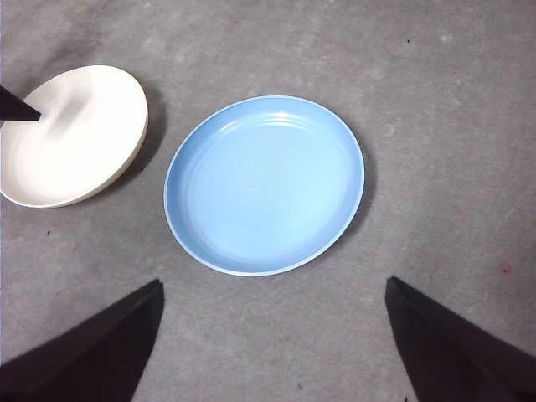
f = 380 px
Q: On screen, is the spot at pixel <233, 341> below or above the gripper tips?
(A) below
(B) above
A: A
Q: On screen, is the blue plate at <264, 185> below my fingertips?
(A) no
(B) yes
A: A
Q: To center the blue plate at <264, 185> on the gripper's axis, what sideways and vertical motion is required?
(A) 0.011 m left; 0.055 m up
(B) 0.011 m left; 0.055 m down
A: B
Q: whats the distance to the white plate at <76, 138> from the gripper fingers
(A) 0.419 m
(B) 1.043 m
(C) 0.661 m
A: A
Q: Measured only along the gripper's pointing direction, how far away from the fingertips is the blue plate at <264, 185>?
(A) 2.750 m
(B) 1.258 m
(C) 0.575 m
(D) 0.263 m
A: D
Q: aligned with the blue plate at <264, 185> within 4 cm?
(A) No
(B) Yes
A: A
